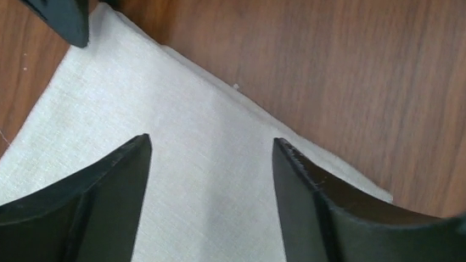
Is the cloth at 209,236 less than 5 centimetres from the gripper's fingertips? (Y/N)
N.
